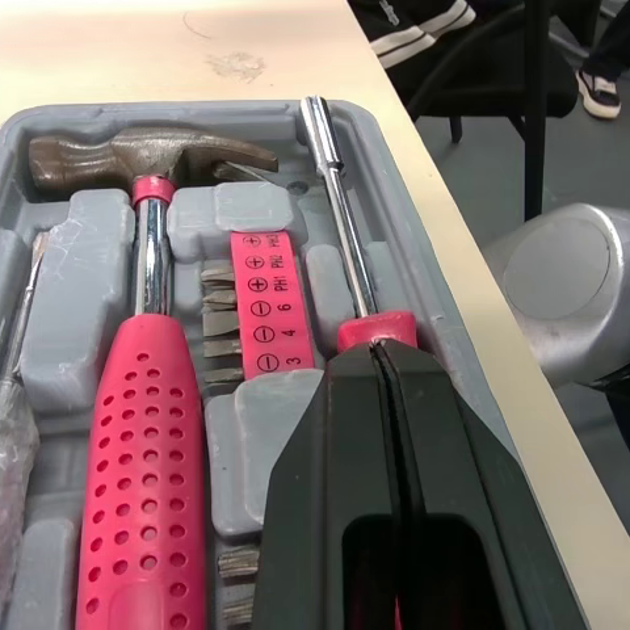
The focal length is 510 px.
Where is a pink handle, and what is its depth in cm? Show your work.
Position in the image: (143, 544)
Opposite edges: (88, 472), (202, 472)
Apparent size = 202 - 88 = 114 px
Real size ≈ 2.1 cm
Distance from the camera = focal length · real size / apparent size = 510 · 2.1 / 114 = 9.4 cm
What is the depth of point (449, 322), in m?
0.12
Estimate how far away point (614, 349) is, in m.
0.24
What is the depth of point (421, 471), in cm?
6.2
